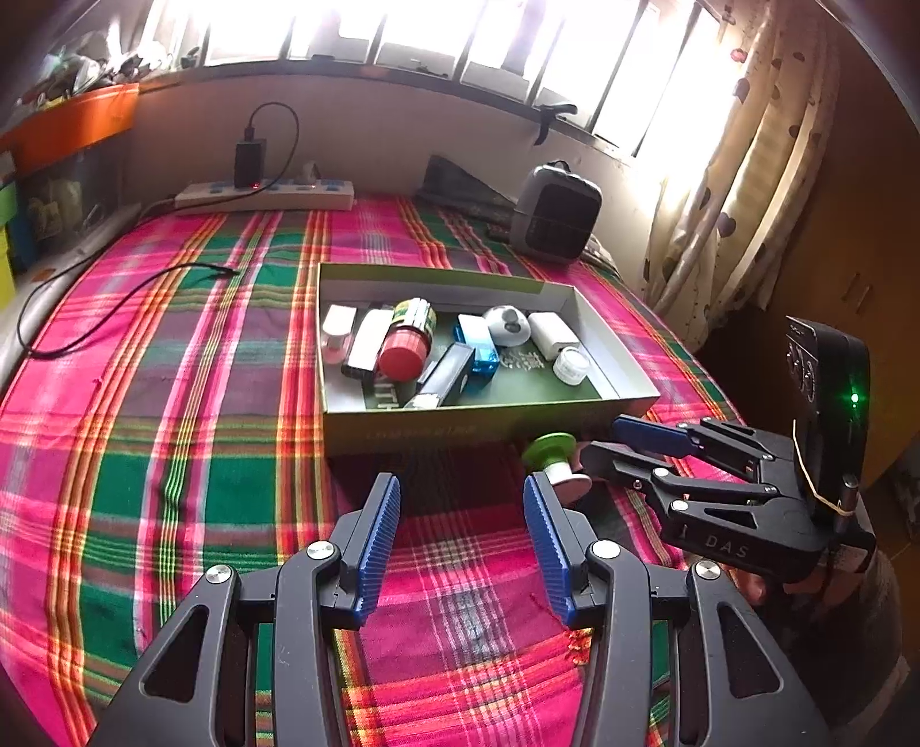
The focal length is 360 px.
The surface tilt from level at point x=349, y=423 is 89 degrees.
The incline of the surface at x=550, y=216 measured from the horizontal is 84 degrees.
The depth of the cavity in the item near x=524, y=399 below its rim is 0.034m.
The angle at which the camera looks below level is 40 degrees.
